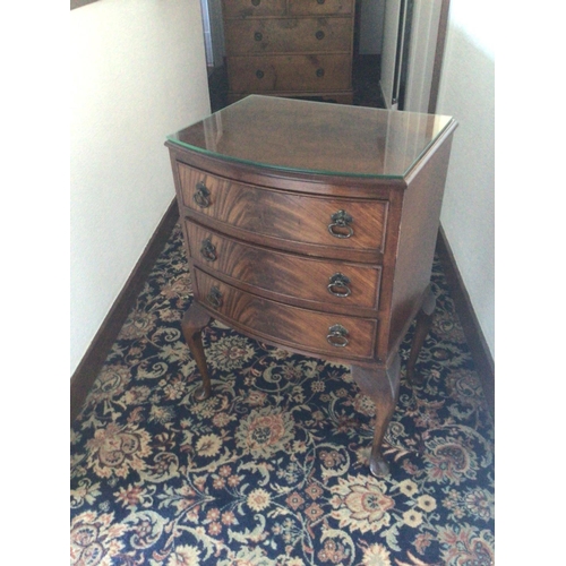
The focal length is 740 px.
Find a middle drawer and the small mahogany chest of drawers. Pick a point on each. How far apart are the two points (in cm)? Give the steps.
Middle drawer: at (285, 269), depth ~ 148.9 cm
Small mahogany chest of drawers: at (316, 231), depth ~ 141.4 cm
Gap across the image ~ 9.3 cm
Depth gap = 148.9 - 141.4 = 7.5 cm
Straight-line distance = sqrt(gap across the image**2 + depth gap**2) = sqrt(9.3**2 + 7.5**2) = 11.9 cm
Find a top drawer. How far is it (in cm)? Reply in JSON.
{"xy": [284, 213], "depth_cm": 142.3}
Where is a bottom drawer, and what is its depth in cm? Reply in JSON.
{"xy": [288, 322], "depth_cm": 156.3}
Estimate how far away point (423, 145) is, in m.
1.44
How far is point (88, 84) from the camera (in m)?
1.92
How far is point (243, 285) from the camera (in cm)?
157.5
